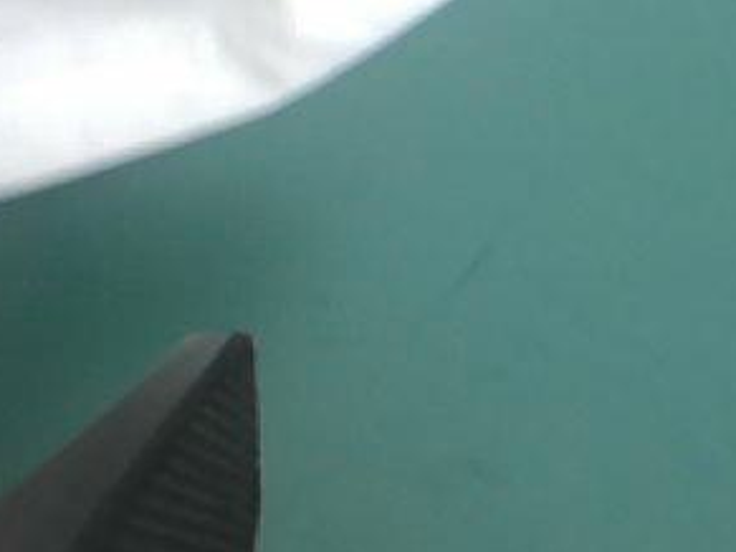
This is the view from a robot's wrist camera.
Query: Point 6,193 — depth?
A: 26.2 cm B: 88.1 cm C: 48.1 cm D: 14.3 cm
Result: A
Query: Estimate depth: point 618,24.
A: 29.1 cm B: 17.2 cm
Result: A
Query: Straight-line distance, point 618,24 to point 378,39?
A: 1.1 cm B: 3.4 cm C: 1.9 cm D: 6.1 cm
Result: D
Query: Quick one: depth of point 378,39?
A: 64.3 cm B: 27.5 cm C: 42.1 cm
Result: B
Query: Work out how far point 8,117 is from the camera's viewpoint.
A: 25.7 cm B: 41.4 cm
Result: A
